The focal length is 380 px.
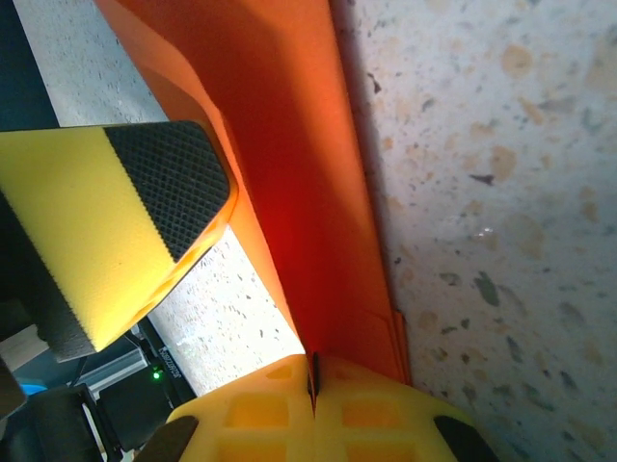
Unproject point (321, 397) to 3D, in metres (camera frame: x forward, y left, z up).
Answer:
(0.068, -0.002, -0.029)

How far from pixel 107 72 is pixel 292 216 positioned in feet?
0.534

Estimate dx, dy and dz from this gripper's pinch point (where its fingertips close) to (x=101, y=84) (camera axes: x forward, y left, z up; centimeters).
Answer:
(10.8, 11.3, 11.6)

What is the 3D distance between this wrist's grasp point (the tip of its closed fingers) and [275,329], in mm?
34

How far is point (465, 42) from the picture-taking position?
44mm

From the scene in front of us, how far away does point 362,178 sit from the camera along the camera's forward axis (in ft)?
0.206

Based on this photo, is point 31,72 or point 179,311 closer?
point 179,311

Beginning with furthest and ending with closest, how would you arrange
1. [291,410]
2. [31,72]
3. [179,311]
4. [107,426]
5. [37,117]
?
[37,117], [31,72], [107,426], [179,311], [291,410]

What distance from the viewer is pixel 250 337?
14.9cm

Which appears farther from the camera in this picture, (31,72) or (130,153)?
(31,72)

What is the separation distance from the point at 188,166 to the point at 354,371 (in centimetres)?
5.3

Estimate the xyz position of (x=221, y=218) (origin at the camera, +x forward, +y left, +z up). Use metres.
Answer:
(0.080, 0.019, 0.003)

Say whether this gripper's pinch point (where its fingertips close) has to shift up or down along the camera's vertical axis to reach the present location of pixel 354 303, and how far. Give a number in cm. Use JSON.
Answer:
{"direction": "up", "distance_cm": 2.1}

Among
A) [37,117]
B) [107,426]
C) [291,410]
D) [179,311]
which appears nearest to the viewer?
[291,410]

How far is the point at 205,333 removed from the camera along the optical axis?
0.211 metres

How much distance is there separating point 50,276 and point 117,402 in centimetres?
32.7

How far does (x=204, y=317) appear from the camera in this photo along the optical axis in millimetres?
199

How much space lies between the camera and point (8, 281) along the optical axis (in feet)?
0.238

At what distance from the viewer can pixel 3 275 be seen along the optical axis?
0.072 metres

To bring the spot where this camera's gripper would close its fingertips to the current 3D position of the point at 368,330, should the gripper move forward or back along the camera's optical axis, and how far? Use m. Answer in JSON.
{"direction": "back", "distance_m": 0.019}

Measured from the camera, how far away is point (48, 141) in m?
0.071

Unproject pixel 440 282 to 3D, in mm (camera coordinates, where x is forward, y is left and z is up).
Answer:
(60, -21, -8)

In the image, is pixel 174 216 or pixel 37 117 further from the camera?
pixel 37 117

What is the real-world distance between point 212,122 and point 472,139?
0.163 feet

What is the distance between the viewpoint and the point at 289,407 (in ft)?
0.216

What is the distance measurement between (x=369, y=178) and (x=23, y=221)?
64 millimetres

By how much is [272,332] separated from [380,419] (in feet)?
0.210
